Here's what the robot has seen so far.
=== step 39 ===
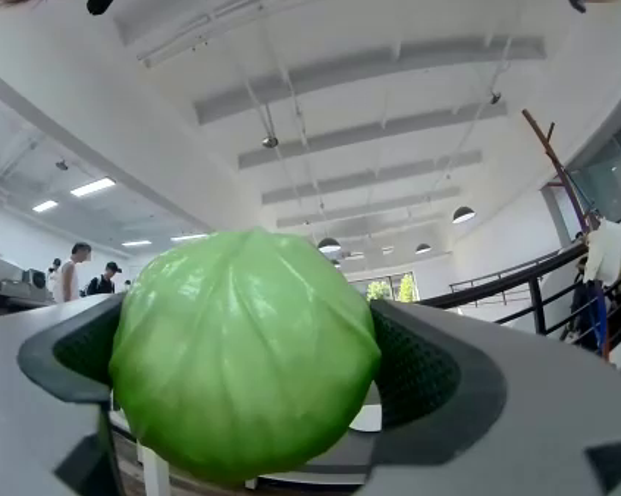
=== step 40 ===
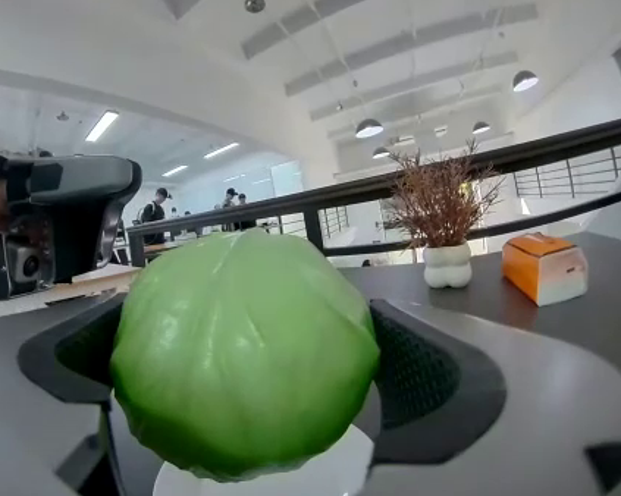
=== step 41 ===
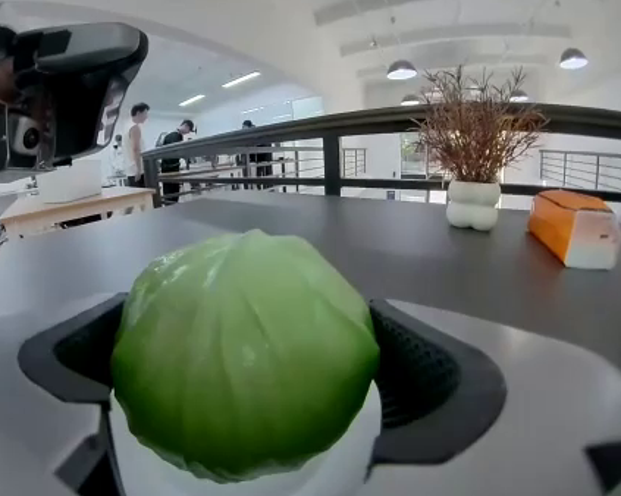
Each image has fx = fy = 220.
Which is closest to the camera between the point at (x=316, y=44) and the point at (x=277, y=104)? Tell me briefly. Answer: I'd say the point at (x=316, y=44).
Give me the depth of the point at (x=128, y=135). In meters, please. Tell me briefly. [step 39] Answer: It's roughly 1.40 m from the lens.
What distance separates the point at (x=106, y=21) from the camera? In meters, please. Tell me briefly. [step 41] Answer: The point at (x=106, y=21) sits about 0.64 m away.
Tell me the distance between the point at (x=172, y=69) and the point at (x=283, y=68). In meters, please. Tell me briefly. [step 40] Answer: The distance is about 2.52 m.
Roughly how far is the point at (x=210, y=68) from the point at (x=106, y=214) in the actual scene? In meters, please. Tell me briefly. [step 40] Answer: About 3.33 m apart.
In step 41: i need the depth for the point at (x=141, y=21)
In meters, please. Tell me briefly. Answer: It's roughly 0.84 m from the lens.
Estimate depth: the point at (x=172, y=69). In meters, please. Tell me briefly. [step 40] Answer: The point at (x=172, y=69) sits about 1.59 m away.
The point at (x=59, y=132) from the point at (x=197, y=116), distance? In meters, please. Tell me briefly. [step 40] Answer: Looks like 4.21 m.
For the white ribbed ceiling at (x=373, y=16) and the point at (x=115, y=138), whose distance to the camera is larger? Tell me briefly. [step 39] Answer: The white ribbed ceiling at (x=373, y=16).
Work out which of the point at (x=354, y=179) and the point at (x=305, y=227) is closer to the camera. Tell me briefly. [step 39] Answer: It's the point at (x=354, y=179).
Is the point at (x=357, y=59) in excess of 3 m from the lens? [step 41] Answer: Yes.
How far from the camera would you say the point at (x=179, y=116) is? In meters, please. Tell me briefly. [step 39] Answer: About 2.19 m.
